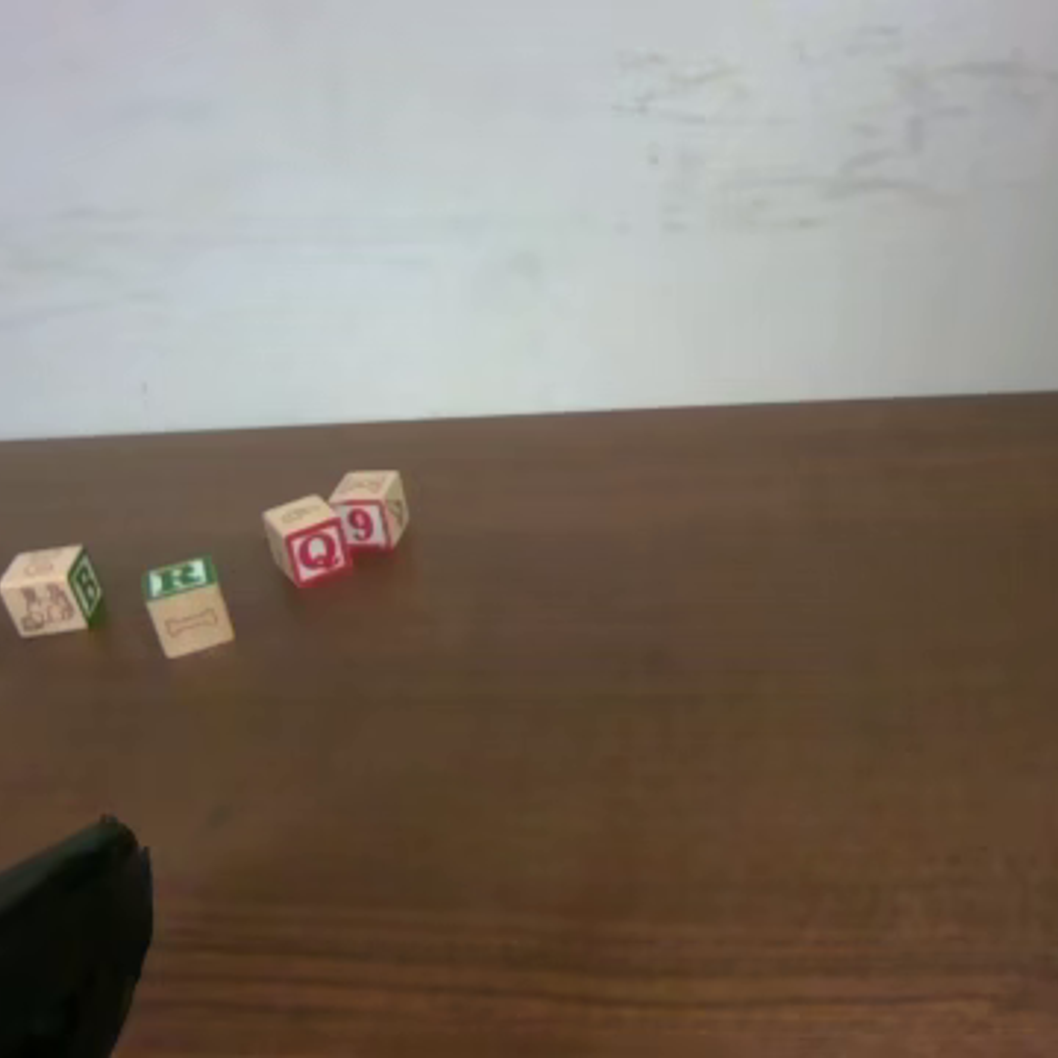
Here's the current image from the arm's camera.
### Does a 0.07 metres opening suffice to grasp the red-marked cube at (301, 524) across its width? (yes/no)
Yes.

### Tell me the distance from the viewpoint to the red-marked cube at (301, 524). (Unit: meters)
0.458

